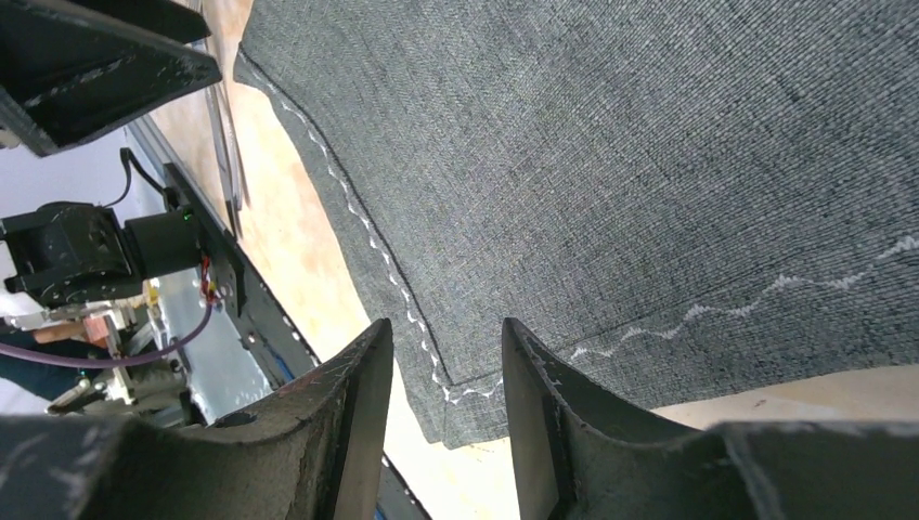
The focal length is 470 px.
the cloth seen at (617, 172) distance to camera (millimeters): 139
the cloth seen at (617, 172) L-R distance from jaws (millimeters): right by 51
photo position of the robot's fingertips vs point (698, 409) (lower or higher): higher
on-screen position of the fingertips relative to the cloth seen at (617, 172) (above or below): below
